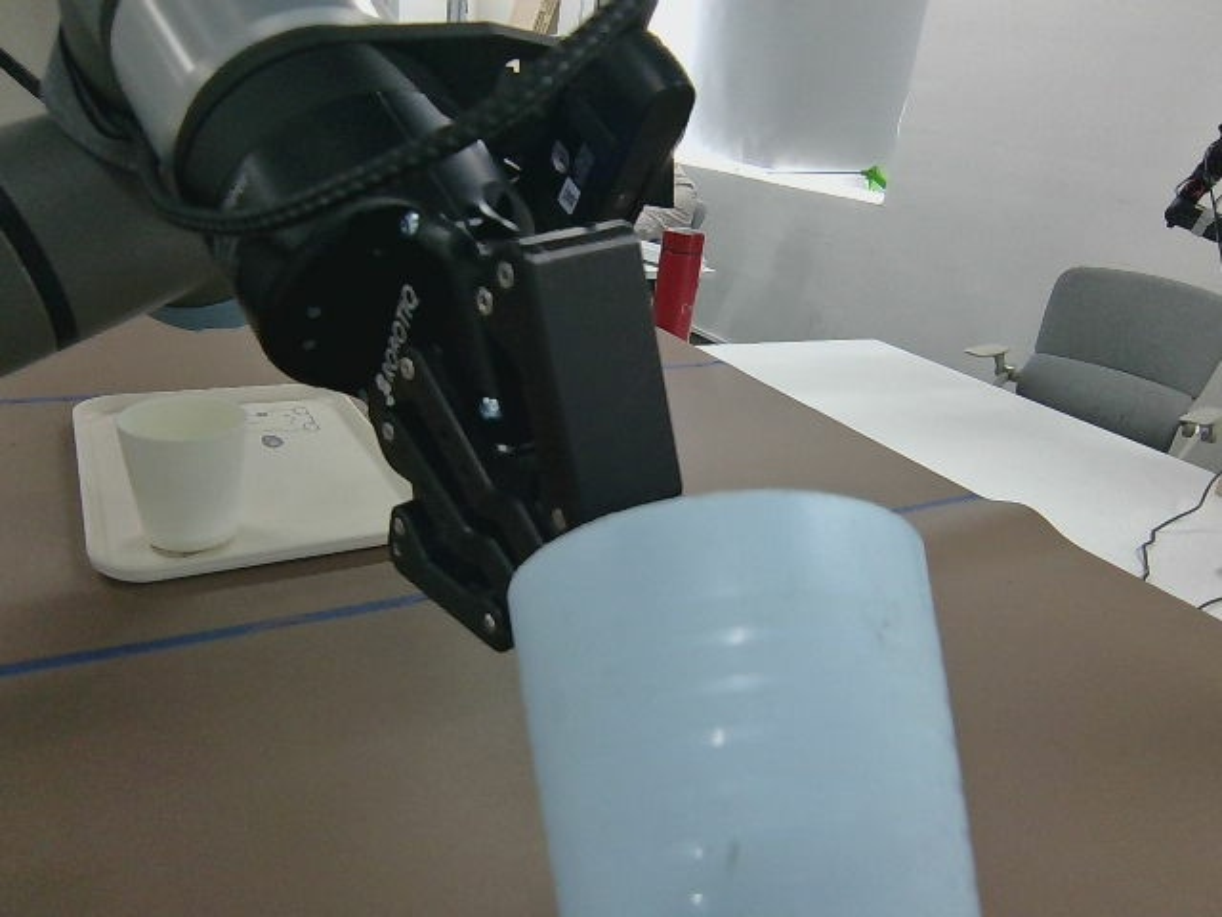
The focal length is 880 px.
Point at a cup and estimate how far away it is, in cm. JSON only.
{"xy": [745, 705], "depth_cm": 13.9}
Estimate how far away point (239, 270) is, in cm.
22.6
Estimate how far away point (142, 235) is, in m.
0.32
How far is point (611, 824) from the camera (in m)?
0.14
